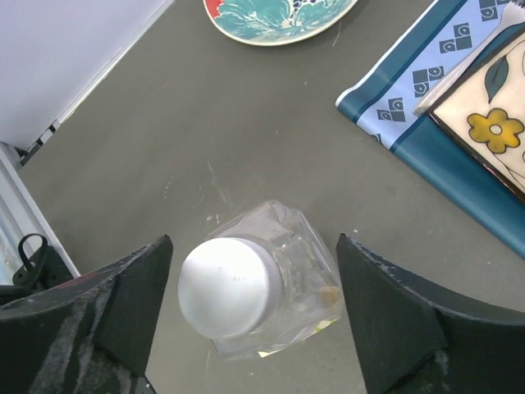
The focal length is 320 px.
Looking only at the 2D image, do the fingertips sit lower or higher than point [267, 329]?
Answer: higher
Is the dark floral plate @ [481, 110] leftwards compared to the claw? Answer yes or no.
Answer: no
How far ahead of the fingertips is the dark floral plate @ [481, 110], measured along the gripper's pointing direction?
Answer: 185 millimetres
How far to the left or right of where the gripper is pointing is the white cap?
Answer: 9 millimetres to the left
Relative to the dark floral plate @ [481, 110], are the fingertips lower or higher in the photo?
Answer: lower
